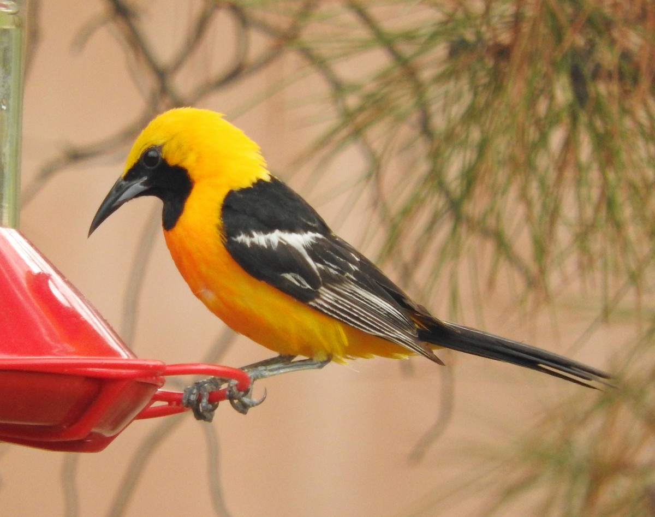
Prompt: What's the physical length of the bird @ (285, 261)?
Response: 18 centimetres

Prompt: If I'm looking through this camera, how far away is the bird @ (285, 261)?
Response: 48 centimetres

